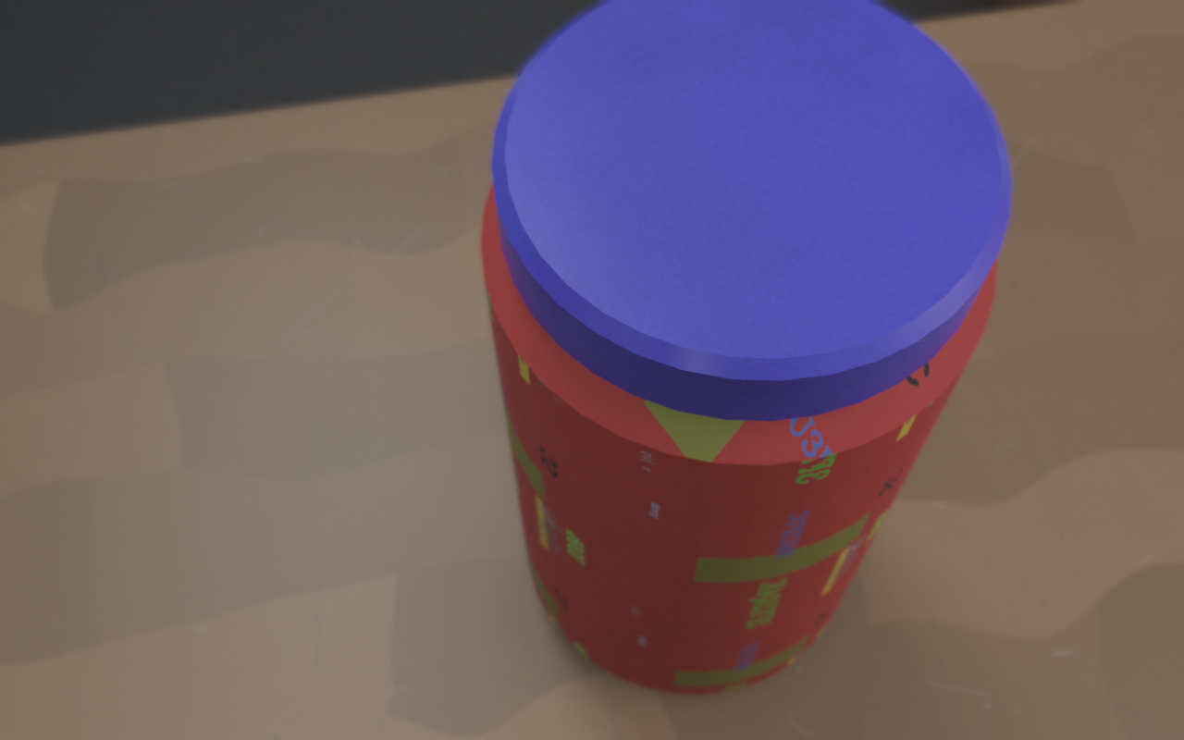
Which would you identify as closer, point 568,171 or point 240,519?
point 568,171

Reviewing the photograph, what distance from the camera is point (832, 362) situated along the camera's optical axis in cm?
14.8

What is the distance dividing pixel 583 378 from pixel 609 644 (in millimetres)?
103

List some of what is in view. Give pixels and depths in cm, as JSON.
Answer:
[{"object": "jar", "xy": [729, 314], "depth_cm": 15.0}]

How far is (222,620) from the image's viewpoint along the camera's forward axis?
0.283 metres

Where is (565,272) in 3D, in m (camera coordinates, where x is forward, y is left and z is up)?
(0.154, 0.003, 0.013)

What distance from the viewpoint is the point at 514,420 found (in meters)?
0.199

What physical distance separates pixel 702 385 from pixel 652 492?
0.099ft

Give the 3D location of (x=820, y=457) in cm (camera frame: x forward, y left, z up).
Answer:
(16.3, -3.1, -1.2)

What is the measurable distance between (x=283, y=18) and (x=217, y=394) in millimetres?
1438

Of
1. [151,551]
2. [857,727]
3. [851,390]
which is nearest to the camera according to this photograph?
[851,390]

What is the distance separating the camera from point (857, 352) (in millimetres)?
148

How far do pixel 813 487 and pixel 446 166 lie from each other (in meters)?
0.208

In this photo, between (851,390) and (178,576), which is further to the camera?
(178,576)

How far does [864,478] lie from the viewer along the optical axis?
0.177 meters

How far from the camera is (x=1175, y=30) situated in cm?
37.5

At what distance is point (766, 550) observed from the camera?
0.191 meters

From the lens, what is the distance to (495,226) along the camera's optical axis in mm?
179
